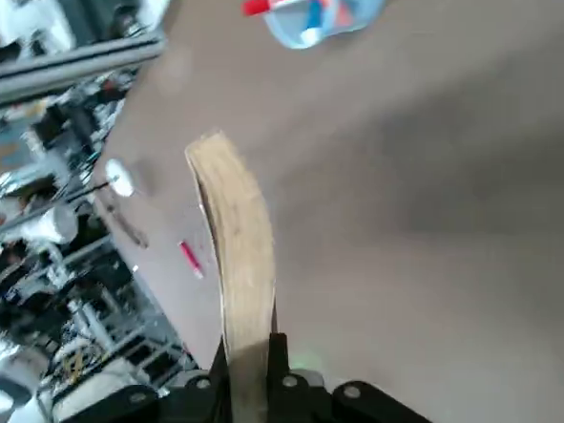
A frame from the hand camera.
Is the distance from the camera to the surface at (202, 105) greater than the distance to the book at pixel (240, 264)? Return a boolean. true
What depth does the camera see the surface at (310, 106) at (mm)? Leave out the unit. 551
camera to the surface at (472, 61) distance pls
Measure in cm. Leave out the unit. 37.7
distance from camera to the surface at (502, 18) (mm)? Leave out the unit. 345
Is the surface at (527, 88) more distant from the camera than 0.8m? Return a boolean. false
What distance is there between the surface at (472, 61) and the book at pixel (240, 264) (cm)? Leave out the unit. 36.7
